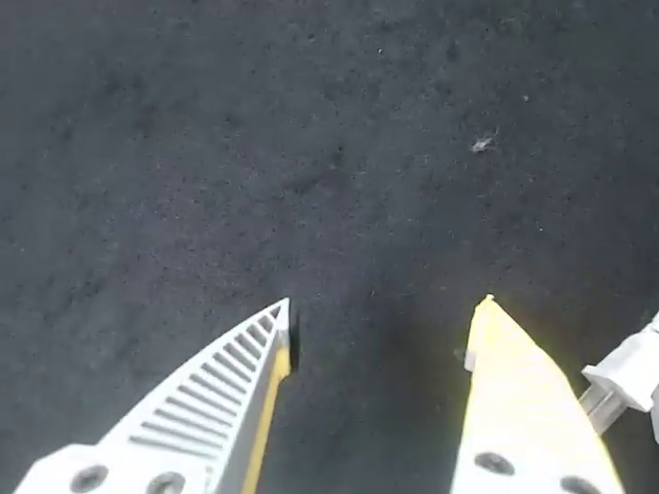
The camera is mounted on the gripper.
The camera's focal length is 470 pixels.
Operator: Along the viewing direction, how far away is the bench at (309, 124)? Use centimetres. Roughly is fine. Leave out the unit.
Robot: 18
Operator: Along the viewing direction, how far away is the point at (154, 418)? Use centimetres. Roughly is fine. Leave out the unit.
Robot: 9
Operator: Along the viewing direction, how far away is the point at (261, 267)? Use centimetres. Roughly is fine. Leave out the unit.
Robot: 18
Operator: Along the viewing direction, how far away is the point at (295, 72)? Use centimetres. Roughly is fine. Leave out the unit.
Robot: 18
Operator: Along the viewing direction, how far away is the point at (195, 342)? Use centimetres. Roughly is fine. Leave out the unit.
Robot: 18
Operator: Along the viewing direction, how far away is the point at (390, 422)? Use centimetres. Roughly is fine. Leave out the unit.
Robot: 17
